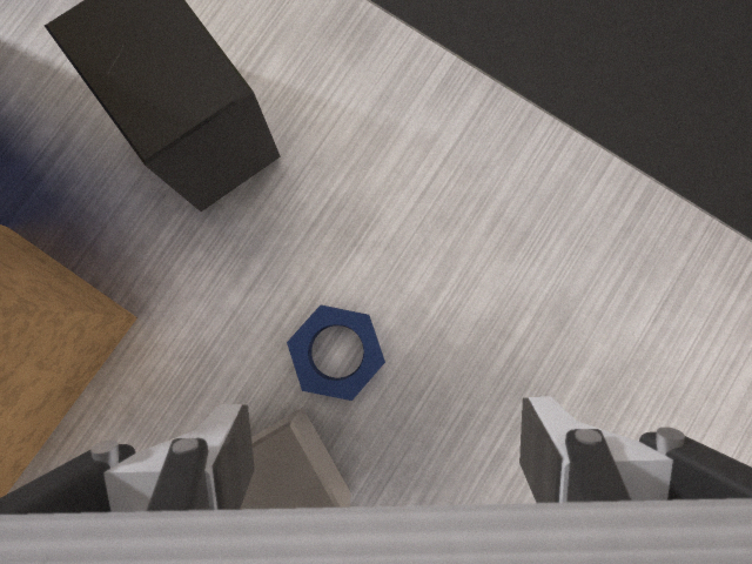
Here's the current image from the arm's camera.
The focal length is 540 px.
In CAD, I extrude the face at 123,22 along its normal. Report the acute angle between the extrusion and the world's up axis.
Approx. 0°.
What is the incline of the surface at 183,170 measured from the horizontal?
Approx. 90°.
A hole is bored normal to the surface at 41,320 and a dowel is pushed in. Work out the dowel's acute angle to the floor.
Approx. 0°.
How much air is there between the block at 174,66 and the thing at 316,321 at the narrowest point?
Approx. 48 mm.
